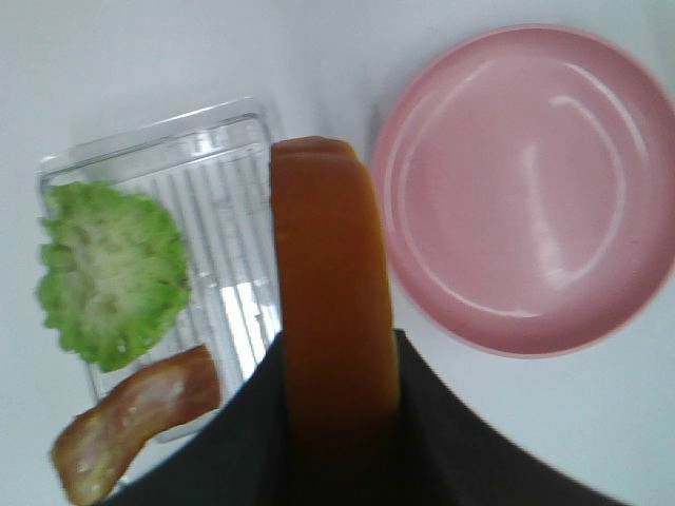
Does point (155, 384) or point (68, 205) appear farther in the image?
point (155, 384)

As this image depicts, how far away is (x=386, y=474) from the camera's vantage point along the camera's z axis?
8.2cm

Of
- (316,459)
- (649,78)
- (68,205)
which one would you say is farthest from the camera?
(649,78)

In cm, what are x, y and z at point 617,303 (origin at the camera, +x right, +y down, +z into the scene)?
(18.3, 4.8, 34.2)

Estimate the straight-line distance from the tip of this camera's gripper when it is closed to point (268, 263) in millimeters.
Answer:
232

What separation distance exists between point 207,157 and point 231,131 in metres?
0.04

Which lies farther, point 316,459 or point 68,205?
point 68,205

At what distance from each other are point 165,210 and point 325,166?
0.907 feet

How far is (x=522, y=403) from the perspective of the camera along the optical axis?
35.7 centimetres

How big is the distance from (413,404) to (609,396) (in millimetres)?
338

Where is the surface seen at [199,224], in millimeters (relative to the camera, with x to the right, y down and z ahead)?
(-90, -4, 347)

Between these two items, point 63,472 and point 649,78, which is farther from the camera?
point 649,78

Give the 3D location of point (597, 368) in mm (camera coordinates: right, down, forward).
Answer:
(180, 95, 360)

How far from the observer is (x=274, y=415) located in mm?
82

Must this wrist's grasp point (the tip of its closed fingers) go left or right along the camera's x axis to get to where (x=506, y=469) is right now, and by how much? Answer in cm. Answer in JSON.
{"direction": "right", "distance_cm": 2.2}

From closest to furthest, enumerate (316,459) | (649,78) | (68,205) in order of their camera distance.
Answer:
(316,459), (68,205), (649,78)

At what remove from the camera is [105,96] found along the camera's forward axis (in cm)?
34.8

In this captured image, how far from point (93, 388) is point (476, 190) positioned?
11.15 inches

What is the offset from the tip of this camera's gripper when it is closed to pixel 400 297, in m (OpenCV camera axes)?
(0.044, 0.014, 0.232)

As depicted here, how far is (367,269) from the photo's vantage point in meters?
0.08

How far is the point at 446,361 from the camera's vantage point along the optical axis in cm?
35.4

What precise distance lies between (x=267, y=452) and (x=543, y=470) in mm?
36

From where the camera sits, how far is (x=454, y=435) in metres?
0.07

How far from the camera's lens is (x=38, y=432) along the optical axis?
335 mm

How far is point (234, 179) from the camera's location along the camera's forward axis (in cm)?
34.9

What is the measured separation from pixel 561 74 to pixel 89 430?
35.7cm

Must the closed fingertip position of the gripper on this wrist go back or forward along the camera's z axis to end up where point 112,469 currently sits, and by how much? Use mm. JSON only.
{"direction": "forward", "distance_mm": 160}
